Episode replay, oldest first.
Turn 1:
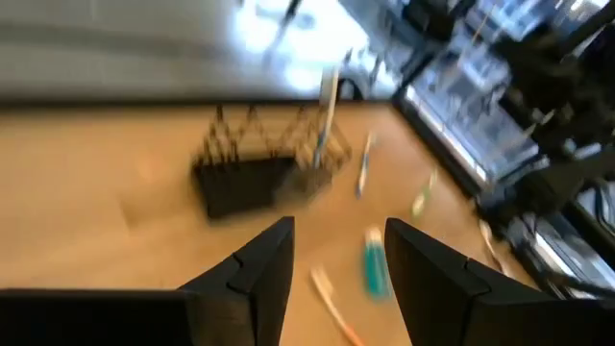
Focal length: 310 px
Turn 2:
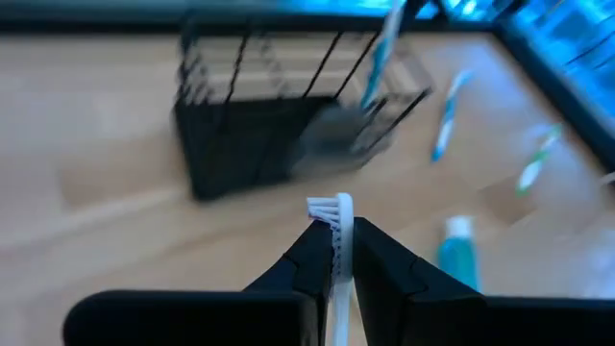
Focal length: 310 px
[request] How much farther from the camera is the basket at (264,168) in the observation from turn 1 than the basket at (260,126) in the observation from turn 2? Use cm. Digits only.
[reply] 15.5
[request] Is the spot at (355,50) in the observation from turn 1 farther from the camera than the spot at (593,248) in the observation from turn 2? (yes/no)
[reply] Yes.
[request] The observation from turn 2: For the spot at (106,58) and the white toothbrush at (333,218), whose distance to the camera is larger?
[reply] spot at (106,58)
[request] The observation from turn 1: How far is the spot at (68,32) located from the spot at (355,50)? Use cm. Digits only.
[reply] 260.9
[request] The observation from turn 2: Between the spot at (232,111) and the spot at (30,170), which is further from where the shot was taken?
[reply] spot at (232,111)
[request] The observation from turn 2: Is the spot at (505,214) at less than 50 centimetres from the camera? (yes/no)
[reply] Yes.
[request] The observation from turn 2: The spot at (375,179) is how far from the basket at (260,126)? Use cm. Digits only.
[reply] 11.8
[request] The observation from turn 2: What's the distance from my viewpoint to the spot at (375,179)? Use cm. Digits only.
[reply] 29.6
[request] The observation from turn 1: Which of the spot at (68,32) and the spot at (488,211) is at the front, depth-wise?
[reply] spot at (488,211)
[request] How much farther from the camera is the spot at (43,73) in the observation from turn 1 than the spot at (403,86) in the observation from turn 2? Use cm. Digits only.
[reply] 89.8
